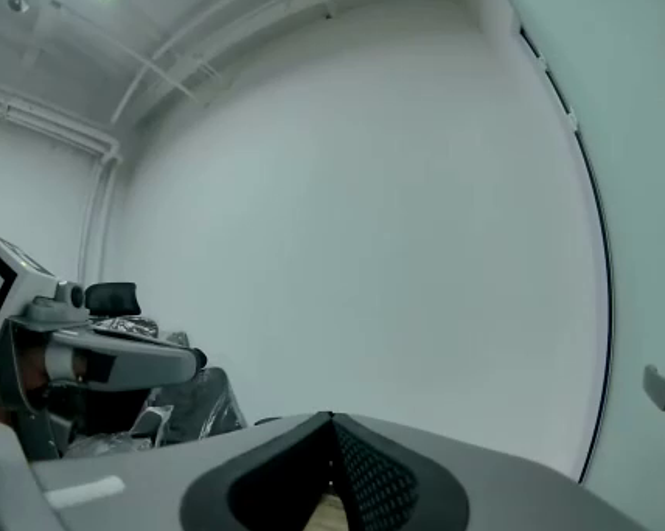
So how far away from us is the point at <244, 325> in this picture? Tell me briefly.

117.0 cm, roughly.

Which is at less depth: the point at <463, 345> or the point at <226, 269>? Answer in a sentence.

The point at <463, 345> is closer to the camera.

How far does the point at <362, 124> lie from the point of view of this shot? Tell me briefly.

Roughly 112.4 cm from the viewpoint.

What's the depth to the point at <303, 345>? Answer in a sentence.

It's roughly 102.7 cm from the lens.

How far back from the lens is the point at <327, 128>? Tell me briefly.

About 120.3 cm.

